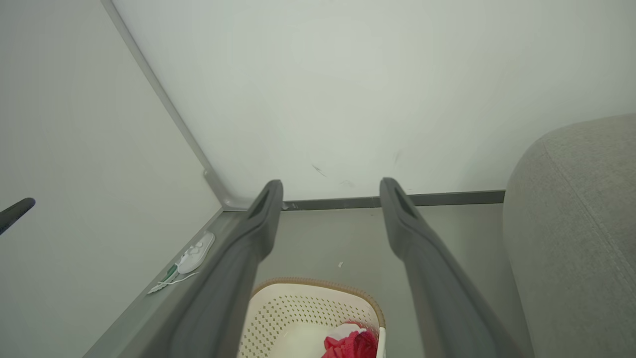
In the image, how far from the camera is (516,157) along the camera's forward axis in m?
0.578

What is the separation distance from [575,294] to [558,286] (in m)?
0.028

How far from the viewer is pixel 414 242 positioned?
0.246 ft

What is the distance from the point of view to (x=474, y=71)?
1.642ft

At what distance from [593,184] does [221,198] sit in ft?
3.223

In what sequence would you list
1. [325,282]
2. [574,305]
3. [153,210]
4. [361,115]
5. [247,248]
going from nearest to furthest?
[247,248], [574,305], [325,282], [361,115], [153,210]

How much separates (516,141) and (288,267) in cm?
66.9

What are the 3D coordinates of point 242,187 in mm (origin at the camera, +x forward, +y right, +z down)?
(953, -292, 38)

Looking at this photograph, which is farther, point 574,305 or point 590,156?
point 590,156

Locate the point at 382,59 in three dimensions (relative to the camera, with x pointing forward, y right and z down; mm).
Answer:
(544, 145, -264)

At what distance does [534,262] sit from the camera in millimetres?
304

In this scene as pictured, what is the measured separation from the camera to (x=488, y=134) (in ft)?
1.859

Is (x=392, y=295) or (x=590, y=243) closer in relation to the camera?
(x=590, y=243)

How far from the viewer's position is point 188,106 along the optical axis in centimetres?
80.6

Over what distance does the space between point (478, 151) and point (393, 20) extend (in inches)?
14.53

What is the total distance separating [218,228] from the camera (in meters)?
0.982

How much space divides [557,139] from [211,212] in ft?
3.198

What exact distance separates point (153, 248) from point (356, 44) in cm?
80.5

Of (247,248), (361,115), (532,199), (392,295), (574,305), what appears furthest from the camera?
(361,115)

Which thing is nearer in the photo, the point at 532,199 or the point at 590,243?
the point at 590,243

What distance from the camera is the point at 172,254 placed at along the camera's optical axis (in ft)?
2.590

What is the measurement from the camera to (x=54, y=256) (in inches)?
21.29

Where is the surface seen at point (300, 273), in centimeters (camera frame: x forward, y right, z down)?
(68.7, -4.6, 27.0)
